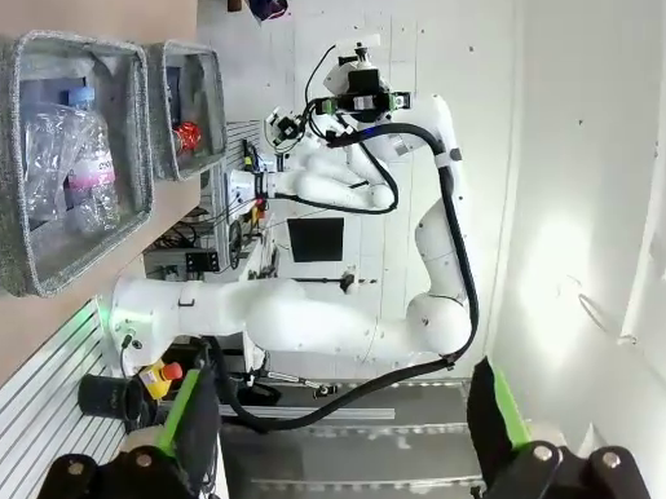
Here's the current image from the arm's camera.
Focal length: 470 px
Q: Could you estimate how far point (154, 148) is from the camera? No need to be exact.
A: Approximately 0.6m
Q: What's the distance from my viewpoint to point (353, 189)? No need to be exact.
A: Approximately 2.1m
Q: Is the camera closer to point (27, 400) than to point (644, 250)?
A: Yes
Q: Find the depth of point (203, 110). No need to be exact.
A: Approximately 0.9m
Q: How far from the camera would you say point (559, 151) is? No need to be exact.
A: Approximately 2.9m
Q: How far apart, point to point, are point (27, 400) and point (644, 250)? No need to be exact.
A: Approximately 2.4m
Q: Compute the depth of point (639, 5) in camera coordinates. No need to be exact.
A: Approximately 1.8m
